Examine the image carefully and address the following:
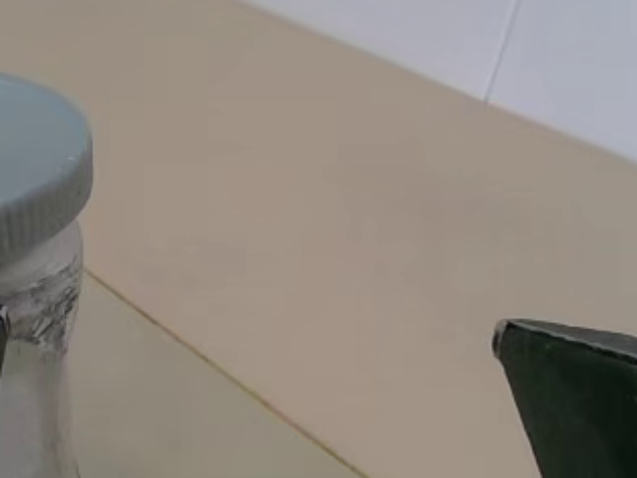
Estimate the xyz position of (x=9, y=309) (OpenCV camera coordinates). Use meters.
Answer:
(-0.042, 0.010, 0.103)

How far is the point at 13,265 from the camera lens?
0.100 meters

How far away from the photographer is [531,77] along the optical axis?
0.675m

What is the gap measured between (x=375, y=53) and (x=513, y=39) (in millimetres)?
127

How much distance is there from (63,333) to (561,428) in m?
0.072

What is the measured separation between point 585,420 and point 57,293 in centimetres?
7.1

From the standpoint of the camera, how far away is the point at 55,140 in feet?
0.363

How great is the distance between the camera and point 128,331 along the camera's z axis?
36.1 centimetres

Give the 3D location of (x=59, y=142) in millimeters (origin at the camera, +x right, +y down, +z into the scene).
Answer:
(-37, -14, 110)

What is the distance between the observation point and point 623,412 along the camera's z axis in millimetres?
81

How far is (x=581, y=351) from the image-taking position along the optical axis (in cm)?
8.8

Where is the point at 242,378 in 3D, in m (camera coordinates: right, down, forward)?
(-0.034, 0.062, 0.352)

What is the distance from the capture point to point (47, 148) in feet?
0.353

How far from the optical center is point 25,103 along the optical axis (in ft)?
0.391

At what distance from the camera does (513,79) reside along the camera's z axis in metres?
0.684

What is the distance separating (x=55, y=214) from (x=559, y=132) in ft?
2.008
